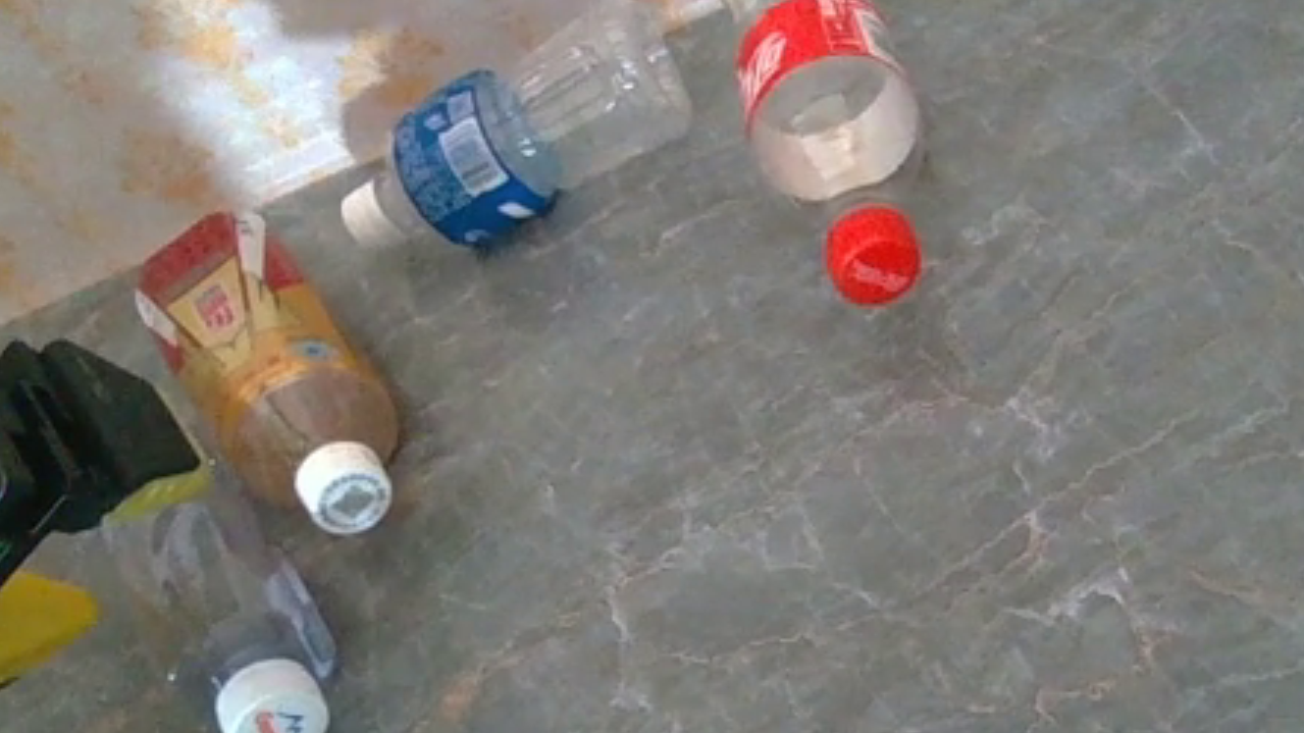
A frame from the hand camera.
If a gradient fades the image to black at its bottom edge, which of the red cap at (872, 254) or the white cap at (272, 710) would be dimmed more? the white cap
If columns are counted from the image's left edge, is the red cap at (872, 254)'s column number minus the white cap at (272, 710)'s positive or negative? positive
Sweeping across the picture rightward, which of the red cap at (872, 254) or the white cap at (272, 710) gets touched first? the white cap
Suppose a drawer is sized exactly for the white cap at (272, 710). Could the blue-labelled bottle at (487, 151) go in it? no
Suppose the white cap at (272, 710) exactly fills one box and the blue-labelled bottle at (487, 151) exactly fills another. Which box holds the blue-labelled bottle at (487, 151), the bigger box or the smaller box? the bigger box
